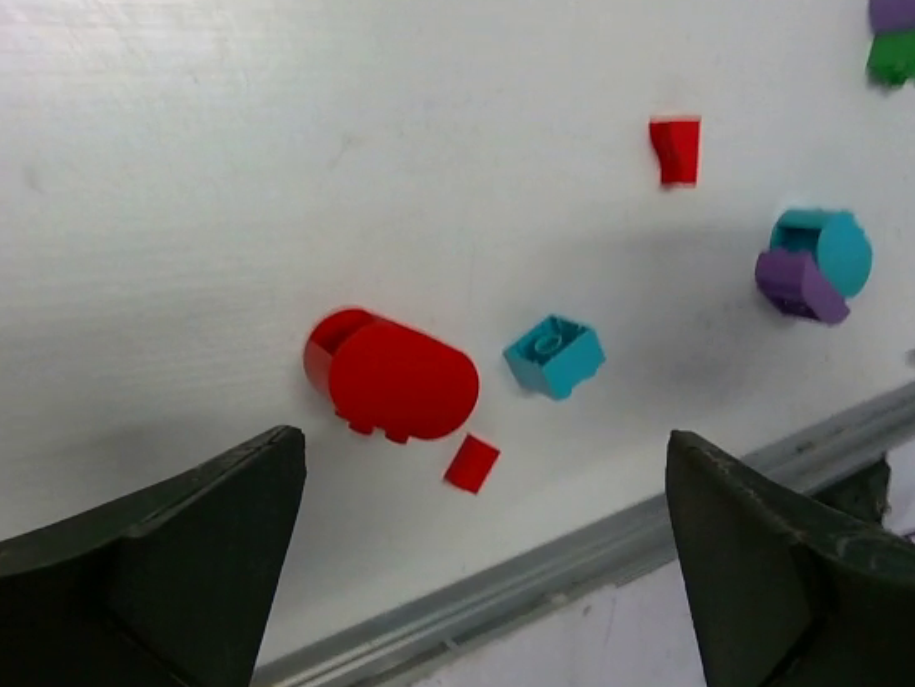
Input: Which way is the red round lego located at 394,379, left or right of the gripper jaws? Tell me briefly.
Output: Hmm, left.
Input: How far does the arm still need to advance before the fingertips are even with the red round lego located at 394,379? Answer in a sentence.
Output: It's 2.7 inches.
